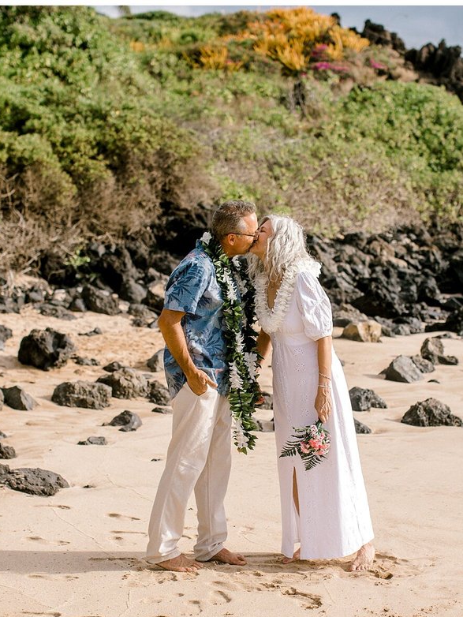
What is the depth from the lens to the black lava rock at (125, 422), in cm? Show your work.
Edge pixels: (108, 424), (142, 423)
Physical size parallel to the image plane ~ 28.3 cm
Size in the image = sqrt((142 - 108)**2 + (424 - 423)**2) = 34 px
Focal length ~ 910 px
Distance = focal length * physical size / size in the image = 910 * 28.3 / 34 = 757.4 cm
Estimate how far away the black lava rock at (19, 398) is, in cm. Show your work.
Edge pixels: (3, 387), (30, 410)
Physical size parallel to the image plane ~ 32.6 cm
Size in the image = sqrt((30 - 3)**2 + (410 - 387)**2) = 35 px
Distance = focal length * physical size / size in the image = 910 * 32.6 / 35 = 847.6 cm
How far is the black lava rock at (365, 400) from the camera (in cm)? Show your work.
Edge pixels: (350, 403), (386, 403)
Physical size parallel to the image plane ~ 33.1 cm
Size in the image = 386 - 350 = 36 px
Distance = focal length * physical size / size in the image = 910 * 33.1 / 36 = 836.7 cm
